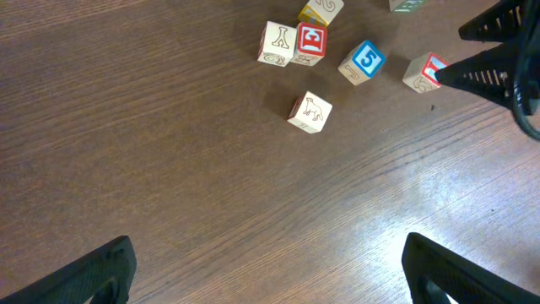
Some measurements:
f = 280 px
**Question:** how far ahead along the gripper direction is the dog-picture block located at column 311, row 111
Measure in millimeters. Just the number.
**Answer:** 188

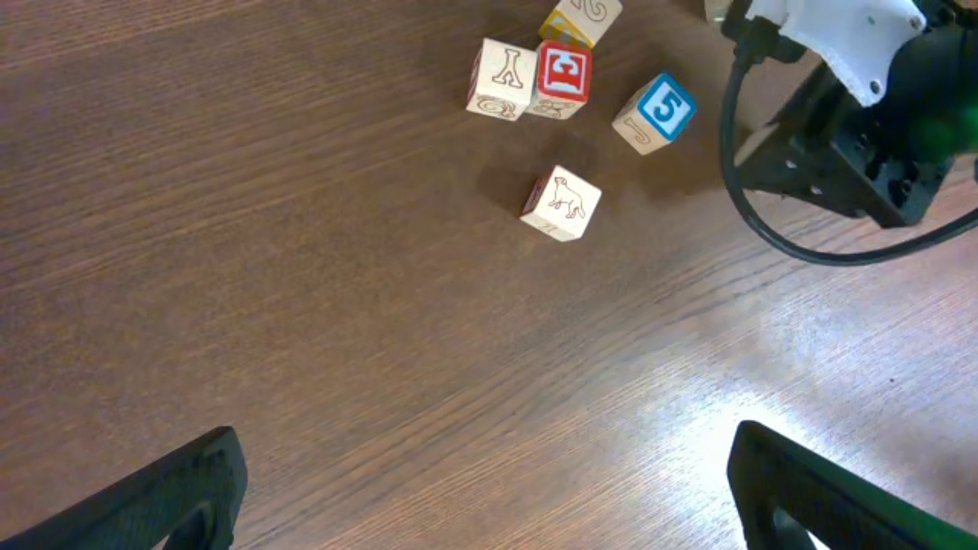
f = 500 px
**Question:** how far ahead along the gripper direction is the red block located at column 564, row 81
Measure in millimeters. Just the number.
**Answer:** 218

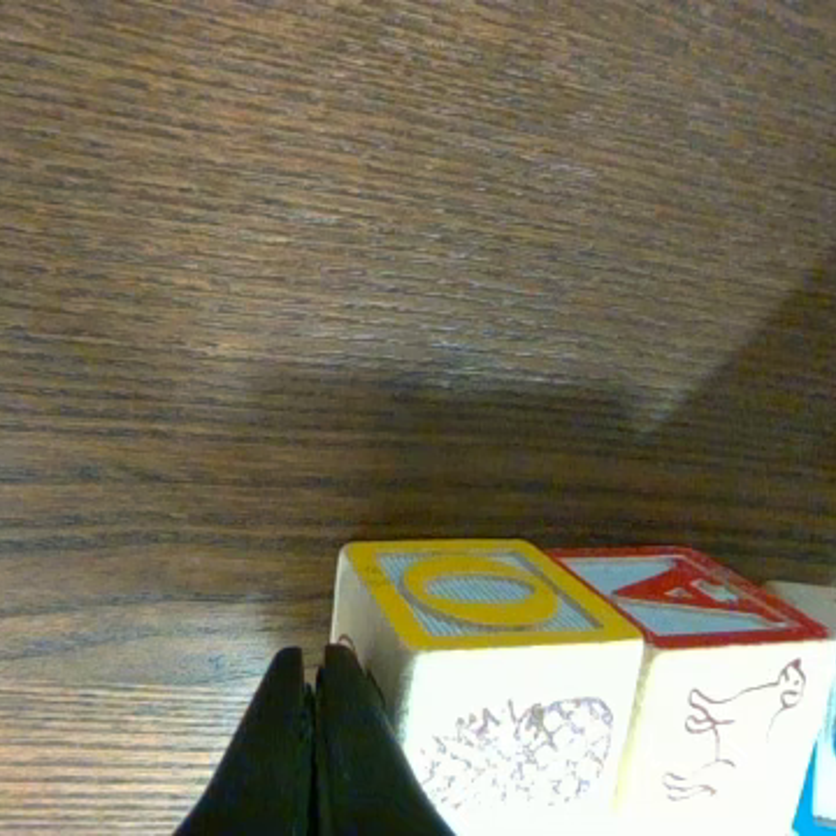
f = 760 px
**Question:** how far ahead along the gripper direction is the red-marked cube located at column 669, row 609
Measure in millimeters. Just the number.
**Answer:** 6

